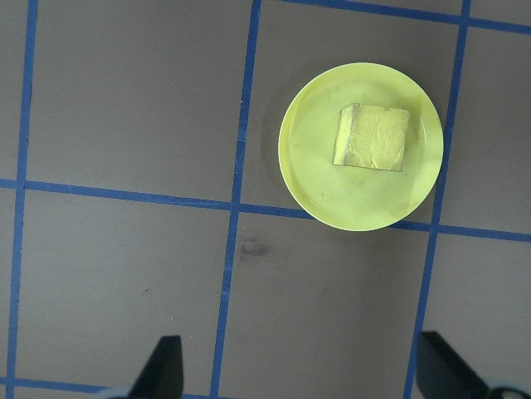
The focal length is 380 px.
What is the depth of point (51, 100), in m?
0.42
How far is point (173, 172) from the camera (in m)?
0.44
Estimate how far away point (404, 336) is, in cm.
46.7
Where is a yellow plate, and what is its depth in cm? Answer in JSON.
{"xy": [347, 197], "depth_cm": 44.4}
